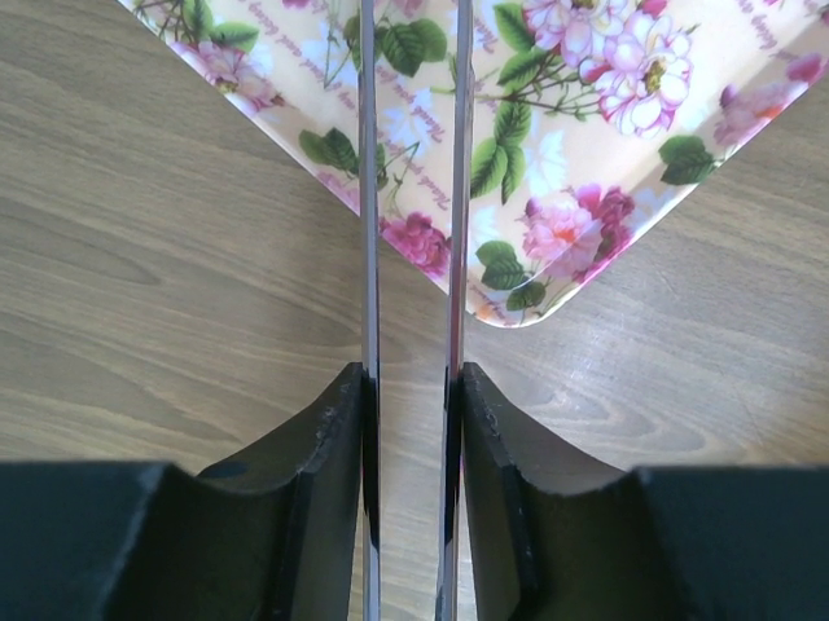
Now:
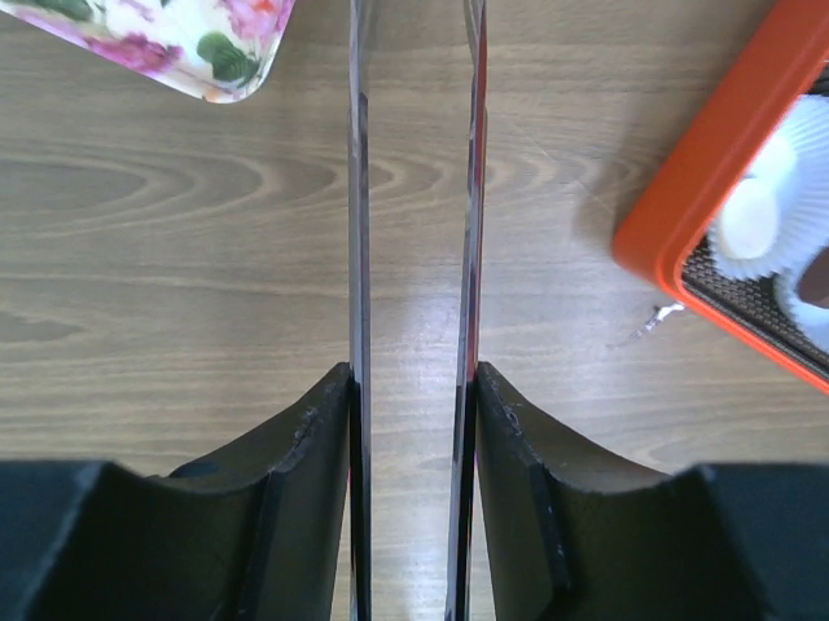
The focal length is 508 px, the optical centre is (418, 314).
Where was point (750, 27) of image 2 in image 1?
out of view
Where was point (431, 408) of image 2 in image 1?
hidden
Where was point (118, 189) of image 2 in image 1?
[332, 338]
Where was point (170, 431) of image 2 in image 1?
hidden
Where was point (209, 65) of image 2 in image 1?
[482, 267]
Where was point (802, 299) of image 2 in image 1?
out of view
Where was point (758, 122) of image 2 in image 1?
out of view
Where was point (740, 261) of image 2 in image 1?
out of view
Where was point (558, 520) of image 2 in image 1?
on the gripper
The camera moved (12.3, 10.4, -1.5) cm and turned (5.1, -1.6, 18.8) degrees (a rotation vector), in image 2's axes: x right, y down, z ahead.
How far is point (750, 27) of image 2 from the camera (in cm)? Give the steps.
In image 1: out of view, so can't triangulate
Estimated depth ≈ 23.0 cm
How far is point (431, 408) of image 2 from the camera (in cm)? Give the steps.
In image 1: hidden, so can't triangulate
Estimated depth ≈ 28.5 cm
